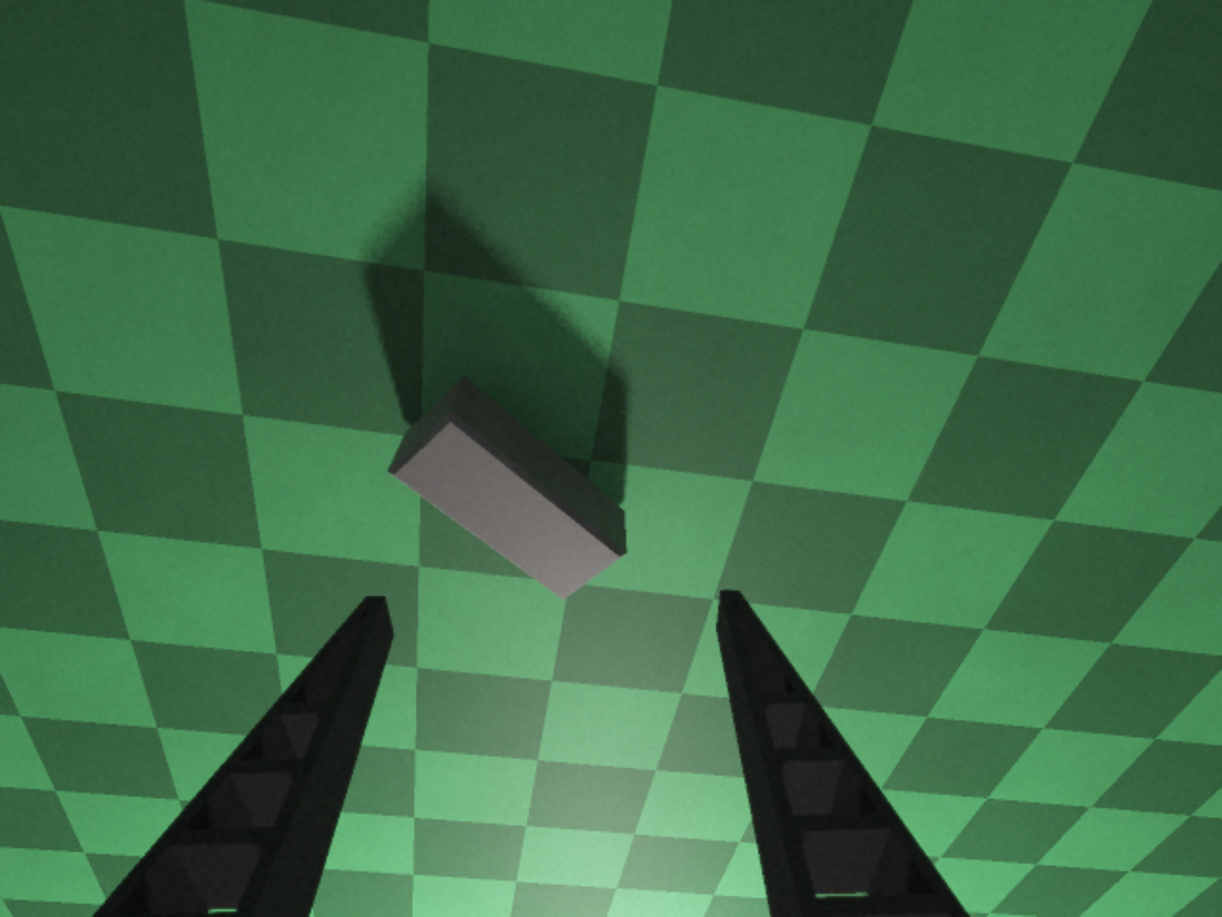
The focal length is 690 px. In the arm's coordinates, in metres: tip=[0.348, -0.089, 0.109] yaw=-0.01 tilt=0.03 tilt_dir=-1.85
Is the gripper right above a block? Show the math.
Block: pixel (510, 490)
Spot straight below the gripper: (561, 515)
Offset right in the image ≈ -0.012 m
Offset up in the image ≈ 0.008 m
Image right, in the arm's axes = (cos(yaw), sin(yaw)) = (cos(-0.01), sin(-0.01)) = (1.000, -0.010)
Image up, in the arm's axes = (-sin(yaw), cos(yaw)) = (0.010, 1.000)
Move = offset right × image right + offset up × image up = -0.012 × (1.000, -0.010) + 0.008 × (0.010, 1.000) = (-0.012, 0.008) m
Target = tip + move = (0.348, -0.089) + (-0.012, 0.008) = (0.336, -0.081) m
Length of the move = √((-0.012)² + 0.008²) = 0.014 m
Lined up (within 0.02 m)? 0.014 < 0.02, so yes
